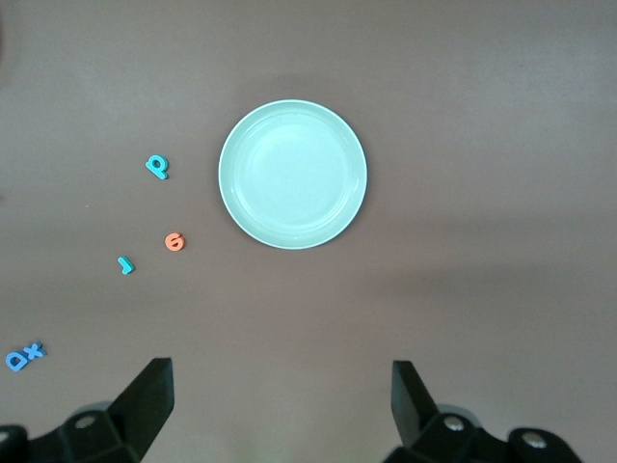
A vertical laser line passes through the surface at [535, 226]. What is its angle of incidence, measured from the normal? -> approximately 0°
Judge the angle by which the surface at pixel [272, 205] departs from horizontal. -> approximately 1°
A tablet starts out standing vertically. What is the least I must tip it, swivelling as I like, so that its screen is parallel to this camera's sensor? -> approximately 77°
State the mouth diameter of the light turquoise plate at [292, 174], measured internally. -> approximately 18.7 centimetres
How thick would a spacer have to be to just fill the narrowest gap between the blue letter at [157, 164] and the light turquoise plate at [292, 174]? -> approximately 7.5 centimetres
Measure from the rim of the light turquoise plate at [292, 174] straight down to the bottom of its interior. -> approximately 2.1 centimetres
